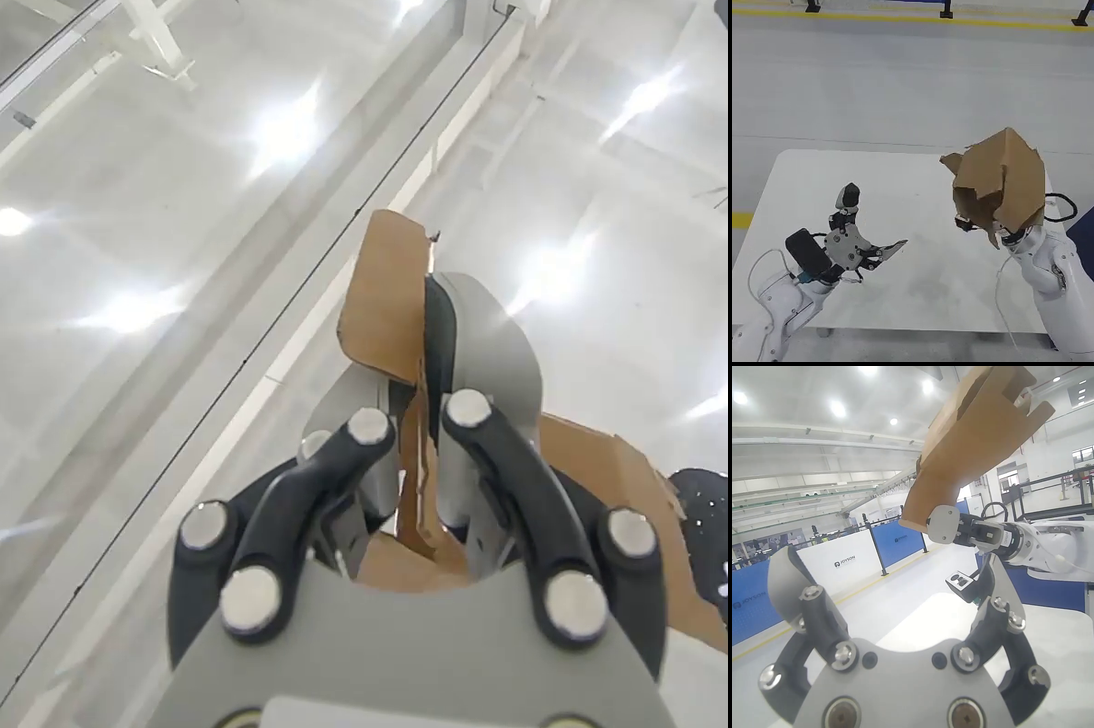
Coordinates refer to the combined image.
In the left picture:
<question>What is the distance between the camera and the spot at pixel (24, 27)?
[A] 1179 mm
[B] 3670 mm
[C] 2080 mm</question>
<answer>[B] 3670 mm</answer>
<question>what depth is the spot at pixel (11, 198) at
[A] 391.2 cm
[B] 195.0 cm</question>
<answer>[A] 391.2 cm</answer>
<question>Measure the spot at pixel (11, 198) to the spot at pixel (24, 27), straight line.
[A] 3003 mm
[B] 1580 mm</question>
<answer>[B] 1580 mm</answer>
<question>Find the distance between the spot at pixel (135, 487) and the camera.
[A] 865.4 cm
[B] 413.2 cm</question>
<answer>[B] 413.2 cm</answer>
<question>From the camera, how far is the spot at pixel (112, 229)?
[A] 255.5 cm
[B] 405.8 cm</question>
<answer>[B] 405.8 cm</answer>
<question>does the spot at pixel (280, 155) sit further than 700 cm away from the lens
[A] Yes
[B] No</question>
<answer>[B] No</answer>
